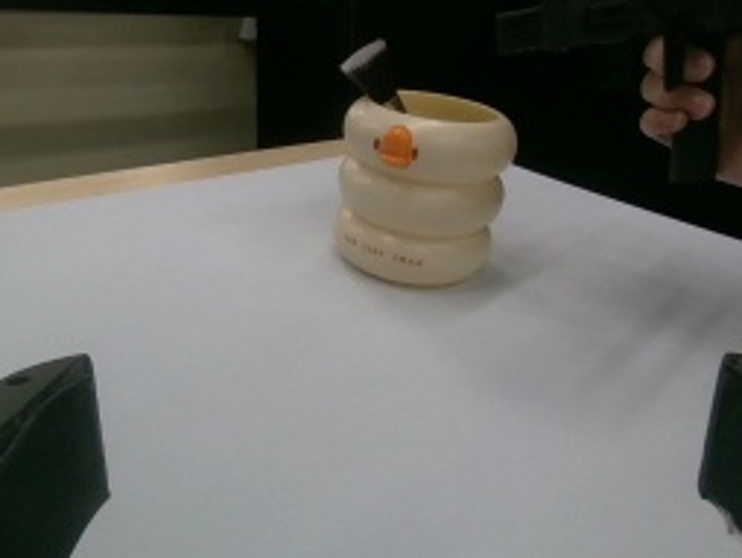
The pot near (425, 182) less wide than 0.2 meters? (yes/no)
Yes

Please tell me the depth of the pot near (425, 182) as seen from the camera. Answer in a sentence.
The photo places the pot near (425, 182) at a depth of 0.351 meters.

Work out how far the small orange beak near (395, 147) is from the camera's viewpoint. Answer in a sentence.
Relative to the camera, the small orange beak near (395, 147) sits at a depth of 0.340 meters.

